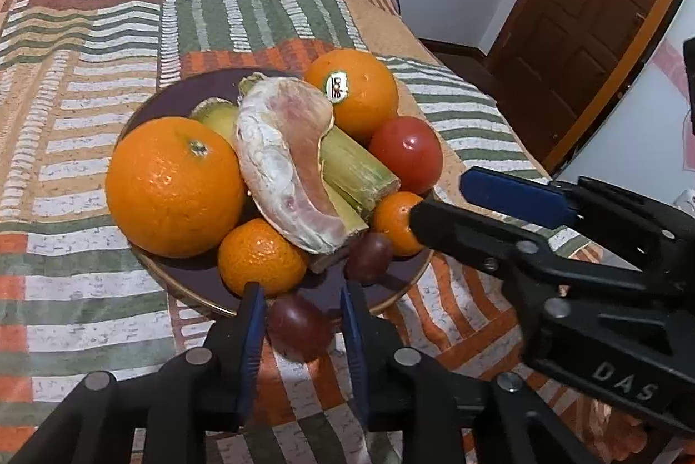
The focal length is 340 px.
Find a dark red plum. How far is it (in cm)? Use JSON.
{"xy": [299, 328], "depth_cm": 12.4}
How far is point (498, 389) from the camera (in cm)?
6.2
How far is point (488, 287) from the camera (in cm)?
19.5
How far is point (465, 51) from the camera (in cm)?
182.5
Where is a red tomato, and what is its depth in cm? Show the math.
Pixel: (408, 156)
Opposite edges: (386, 122), (436, 183)
Size in pixels = sqrt((436 - 386)^2 + (183 - 122)^2) = 79 px
Real size: about 4.7 cm
Distance from the camera = focal length * real size / size in pixels = 340 * 4.7 / 79 = 20.2 cm
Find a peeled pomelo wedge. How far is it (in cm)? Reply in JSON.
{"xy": [291, 175], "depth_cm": 13.0}
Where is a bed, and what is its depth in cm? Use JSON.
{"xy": [27, 158], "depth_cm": 15.6}
